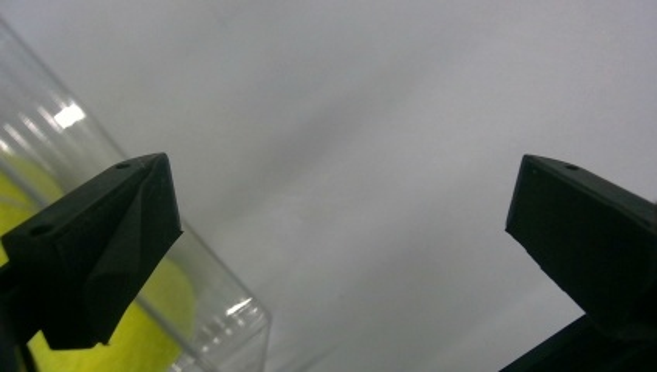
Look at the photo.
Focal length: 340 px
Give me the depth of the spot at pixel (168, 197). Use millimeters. 87 mm.
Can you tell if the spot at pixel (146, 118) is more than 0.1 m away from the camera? Yep.
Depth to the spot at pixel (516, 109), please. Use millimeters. 195 mm.
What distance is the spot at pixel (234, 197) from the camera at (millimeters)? 195 mm.
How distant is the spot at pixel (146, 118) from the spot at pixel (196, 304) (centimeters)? 11.4 cm.
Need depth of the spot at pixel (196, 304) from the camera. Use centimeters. 20.6 cm.
